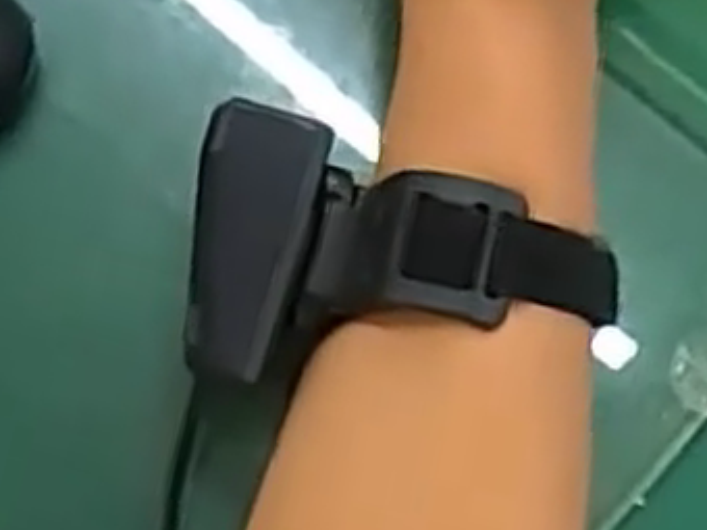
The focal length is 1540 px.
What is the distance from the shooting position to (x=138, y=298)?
0.430 metres

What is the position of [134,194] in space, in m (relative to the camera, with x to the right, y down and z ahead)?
(-0.063, -0.020, 0.439)

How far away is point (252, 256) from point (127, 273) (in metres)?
0.064

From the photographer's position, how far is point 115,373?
1.392ft

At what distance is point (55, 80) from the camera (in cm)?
44.7

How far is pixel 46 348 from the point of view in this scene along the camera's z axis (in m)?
0.428

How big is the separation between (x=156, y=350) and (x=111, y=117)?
72 mm

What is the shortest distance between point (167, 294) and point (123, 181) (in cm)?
3.7

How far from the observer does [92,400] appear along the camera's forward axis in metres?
0.424

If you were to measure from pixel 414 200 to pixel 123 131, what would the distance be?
0.362ft

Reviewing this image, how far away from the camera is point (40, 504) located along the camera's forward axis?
16.46 inches

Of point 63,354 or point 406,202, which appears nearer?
point 406,202

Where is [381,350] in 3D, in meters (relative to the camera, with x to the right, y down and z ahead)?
(0.007, 0.020, 0.368)

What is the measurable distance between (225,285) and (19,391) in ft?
0.262

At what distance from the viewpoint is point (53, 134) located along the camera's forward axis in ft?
1.455

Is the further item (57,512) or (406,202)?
(57,512)

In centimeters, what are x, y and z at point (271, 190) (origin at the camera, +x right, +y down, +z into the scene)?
(-2.1, -1.8, 38.1)

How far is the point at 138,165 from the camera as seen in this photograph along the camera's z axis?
1.448 ft

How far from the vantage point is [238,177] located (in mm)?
384

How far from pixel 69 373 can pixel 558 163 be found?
146 millimetres
